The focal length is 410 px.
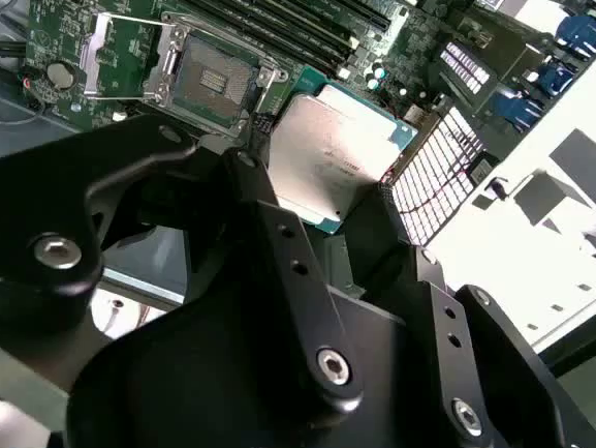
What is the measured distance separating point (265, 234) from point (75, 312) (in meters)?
0.04

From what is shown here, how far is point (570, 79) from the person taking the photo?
0.630 feet

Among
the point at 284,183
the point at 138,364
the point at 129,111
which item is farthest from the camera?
the point at 129,111

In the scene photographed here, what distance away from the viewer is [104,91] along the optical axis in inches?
13.17

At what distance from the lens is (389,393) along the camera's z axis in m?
0.08

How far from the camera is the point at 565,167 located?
34.8cm

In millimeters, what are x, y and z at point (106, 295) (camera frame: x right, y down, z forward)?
(-216, 81, 456)

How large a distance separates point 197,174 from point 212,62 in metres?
0.24

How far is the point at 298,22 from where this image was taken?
299mm

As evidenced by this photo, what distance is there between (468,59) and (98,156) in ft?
0.81

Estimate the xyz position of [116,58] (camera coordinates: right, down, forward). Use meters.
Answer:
(-0.143, -0.130, 0.319)

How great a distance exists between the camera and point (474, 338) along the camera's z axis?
11.5cm

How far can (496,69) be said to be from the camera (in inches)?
8.79

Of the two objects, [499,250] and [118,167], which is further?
[499,250]

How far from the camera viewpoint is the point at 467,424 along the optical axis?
7.1 centimetres

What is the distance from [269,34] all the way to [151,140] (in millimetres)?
238

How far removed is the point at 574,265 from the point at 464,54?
31.4cm

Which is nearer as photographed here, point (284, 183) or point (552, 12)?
point (284, 183)

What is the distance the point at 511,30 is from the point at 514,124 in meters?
0.05

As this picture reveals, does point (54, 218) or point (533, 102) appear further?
point (533, 102)

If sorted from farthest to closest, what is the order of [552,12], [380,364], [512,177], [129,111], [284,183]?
[129,111], [552,12], [512,177], [284,183], [380,364]

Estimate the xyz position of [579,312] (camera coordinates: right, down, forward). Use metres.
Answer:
(0.345, 0.109, 0.501)

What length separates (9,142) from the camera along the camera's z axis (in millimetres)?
302
